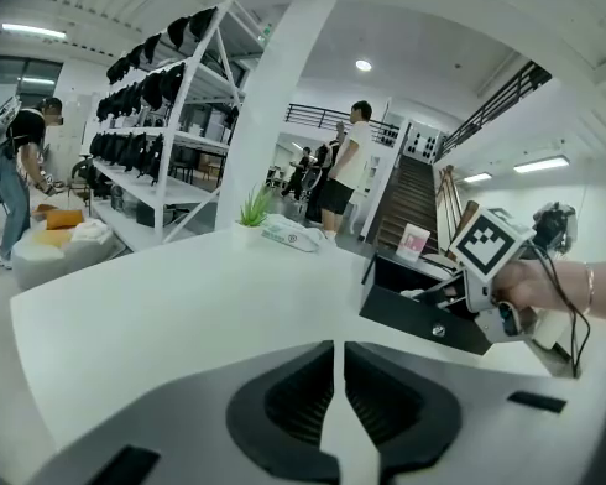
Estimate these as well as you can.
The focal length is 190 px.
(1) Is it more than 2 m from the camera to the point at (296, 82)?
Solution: no
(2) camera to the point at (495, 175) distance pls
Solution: 2.89 m
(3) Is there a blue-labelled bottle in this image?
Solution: no
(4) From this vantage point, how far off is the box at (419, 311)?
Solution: 0.22 m
